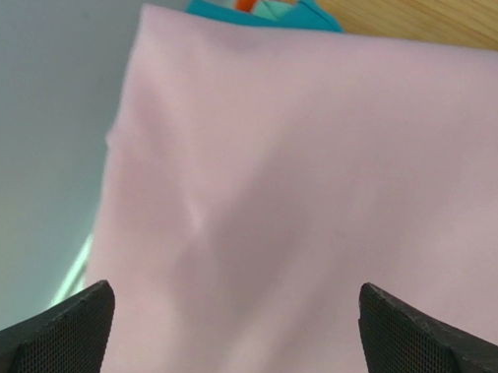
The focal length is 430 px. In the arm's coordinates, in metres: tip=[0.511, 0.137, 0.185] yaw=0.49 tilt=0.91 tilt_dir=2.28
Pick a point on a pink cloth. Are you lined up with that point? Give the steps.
Pink cloth: at (335, 161)
Going straight down, the gripper lands at: (279, 275)
Gap right in the picture ≈ 0.029 m
Gap up in the picture ≈ 0.063 m
Picture right, in the arm's axes = (cos(yaw), sin(yaw)) = (cos(0.49), sin(0.49)) = (0.882, 0.471)
Picture up, in the arm's axes = (-sin(yaw), cos(yaw)) = (-0.471, 0.882)
Move = gap right * picture right + gap up * picture up = 0.029 * (0.882, 0.471) + 0.063 * (-0.471, 0.882) = (-0.004, 0.069) m
New position = tip + move = (0.511, 0.137) + (-0.004, 0.069) = (0.507, 0.206) m
Distance to move = sqrt((-0.004)^2 + 0.069^2) = 0.069 m
Lined up (within 0.02 m)? 0.069 >= 0.02, so no
